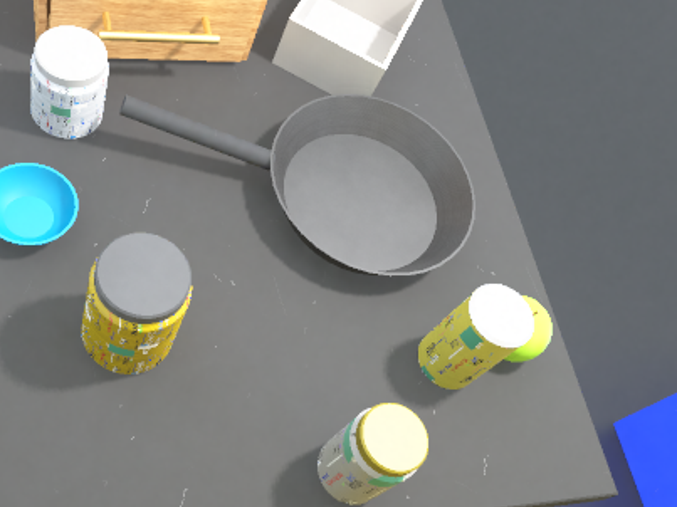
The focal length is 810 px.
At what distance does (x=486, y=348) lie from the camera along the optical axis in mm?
773

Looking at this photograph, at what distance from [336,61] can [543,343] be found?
39.8 cm

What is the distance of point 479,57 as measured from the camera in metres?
2.384

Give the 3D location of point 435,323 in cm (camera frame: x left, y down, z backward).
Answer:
(-10.4, 7.6, -89.8)

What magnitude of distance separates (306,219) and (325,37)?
0.714 feet

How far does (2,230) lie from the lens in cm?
76.4

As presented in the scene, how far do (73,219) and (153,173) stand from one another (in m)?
0.124

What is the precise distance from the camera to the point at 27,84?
87.0 centimetres

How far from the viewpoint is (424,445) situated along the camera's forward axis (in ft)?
2.272

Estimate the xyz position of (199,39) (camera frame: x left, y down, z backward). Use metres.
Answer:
(0.152, -0.234, -0.876)

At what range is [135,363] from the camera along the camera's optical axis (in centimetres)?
72.2

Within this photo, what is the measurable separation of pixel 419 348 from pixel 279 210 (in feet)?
0.699

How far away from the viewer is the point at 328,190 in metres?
0.933

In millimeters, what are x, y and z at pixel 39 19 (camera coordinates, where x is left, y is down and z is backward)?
(324, -255, -850)

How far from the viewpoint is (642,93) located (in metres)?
2.539

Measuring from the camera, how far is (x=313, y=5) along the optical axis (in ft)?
3.507
